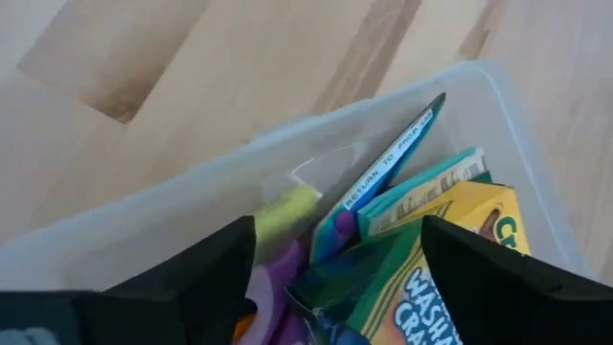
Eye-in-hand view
[INFO] farther object (the spot at pixel <296, 27> | the spot at pixel <49, 114>): the spot at pixel <296, 27>
[INFO] the purple scissors handle at <278, 273> range from camera: 0.12 metres
[INFO] the greenish card pack at <420, 195> depth value: 0.14 metres
[INFO] distance from camera to the spot at pixel <8, 162>: 0.12 metres
[INFO] proximity winner the spot at pixel <87, 167> vs the spot at pixel <279, 26>: the spot at pixel <87, 167>
